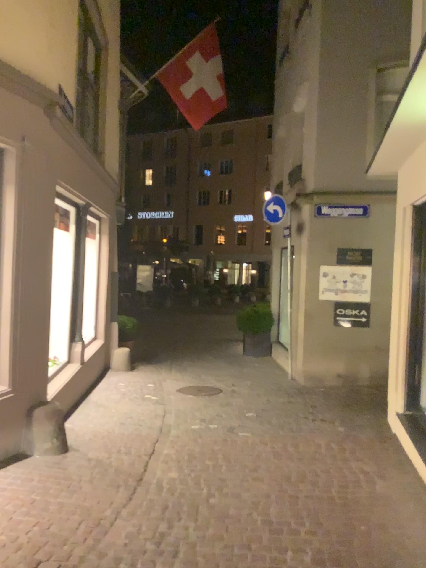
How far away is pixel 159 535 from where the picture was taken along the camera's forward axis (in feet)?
9.80

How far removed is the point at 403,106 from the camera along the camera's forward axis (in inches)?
132

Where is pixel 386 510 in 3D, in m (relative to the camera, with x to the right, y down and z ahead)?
(1.24, 1.65, 3.36)

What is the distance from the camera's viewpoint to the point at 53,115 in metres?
4.63

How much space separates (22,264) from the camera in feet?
13.6

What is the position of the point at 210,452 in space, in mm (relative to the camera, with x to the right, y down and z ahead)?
(-13, 1659, 4480)

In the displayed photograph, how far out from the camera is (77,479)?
3752 millimetres

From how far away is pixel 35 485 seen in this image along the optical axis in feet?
11.7

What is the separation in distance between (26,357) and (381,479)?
10.6ft

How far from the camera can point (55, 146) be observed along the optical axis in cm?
476

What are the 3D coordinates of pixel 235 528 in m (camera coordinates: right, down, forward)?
(0.15, 1.63, 3.07)

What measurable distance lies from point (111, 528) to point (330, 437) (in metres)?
2.69

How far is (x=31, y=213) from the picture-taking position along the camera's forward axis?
13.9 ft

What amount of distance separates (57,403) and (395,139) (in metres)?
4.08

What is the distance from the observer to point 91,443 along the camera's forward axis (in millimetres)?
4570

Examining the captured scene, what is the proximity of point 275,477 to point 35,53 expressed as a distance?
4226mm
